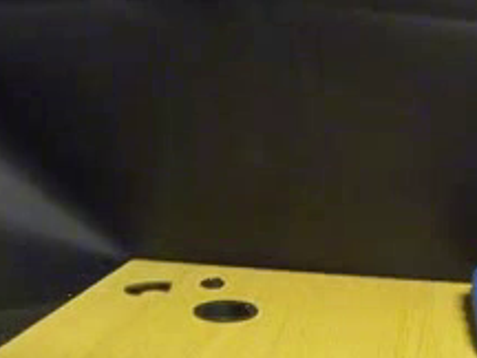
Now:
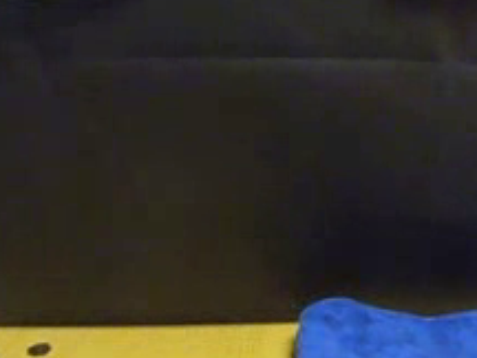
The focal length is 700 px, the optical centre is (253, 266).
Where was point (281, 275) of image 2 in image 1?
[454, 234]
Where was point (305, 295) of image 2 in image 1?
out of view
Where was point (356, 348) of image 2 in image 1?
out of view
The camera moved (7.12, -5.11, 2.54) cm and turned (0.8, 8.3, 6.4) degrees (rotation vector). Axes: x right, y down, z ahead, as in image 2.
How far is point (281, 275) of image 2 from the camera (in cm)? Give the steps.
In image 1: (454, 234)
Lens distortion: too large to triangulate
Depth ~ 63.0 cm
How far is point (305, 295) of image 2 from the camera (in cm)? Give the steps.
In image 1: out of view, so can't triangulate
Depth ~ 64.0 cm
